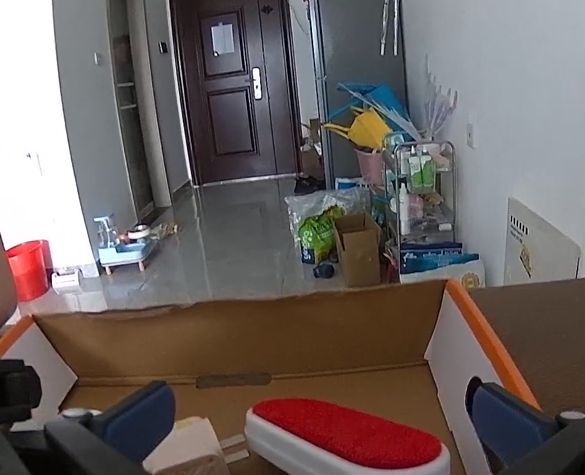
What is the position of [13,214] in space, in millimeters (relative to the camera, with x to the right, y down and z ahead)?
(-1777, -179, 2547)

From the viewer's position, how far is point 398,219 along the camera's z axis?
73.71 inches

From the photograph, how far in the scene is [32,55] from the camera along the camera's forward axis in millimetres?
2233

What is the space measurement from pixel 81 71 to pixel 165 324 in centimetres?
284.0

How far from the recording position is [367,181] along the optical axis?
258.0 cm

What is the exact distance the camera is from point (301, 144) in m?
4.547

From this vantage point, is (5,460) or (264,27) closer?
(5,460)

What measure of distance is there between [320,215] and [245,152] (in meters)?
2.337

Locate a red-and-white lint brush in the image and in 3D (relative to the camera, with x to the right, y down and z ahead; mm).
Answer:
(355, 440), at (27, 91, 191)

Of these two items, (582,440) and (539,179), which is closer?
(582,440)

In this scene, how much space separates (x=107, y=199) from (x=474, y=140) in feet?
7.750

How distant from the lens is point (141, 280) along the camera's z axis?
2.601 metres

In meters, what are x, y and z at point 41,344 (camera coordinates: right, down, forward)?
(-0.202, 0.080, 0.321)

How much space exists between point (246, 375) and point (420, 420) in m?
0.133

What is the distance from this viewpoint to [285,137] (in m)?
4.556

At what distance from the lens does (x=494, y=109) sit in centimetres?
133.5

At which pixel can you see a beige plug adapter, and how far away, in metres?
[194,462], 0.212 metres

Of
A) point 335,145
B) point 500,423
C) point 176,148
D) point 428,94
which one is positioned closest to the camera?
point 500,423

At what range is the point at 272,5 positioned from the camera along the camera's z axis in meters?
4.127
